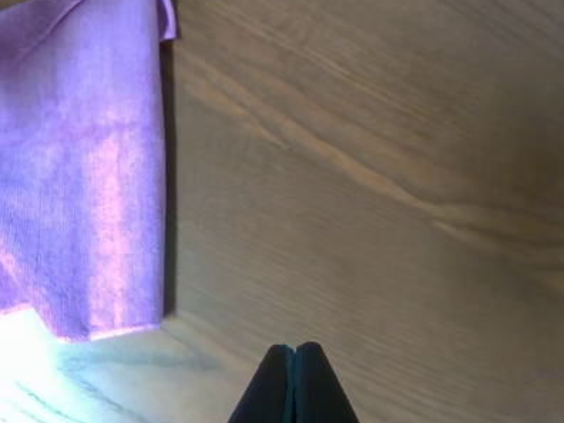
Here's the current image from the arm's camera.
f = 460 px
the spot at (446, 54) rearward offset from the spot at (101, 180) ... 0.055 meters.
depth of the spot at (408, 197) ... 0.391 meters.
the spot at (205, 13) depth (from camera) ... 0.389 meters.
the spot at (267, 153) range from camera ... 0.381 meters.
